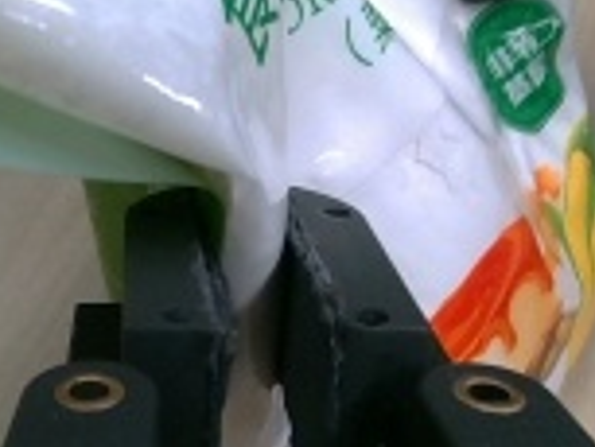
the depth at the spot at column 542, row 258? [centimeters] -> about 13.1 centimetres
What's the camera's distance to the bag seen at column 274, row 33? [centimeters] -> about 9.9 centimetres
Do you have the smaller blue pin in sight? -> no
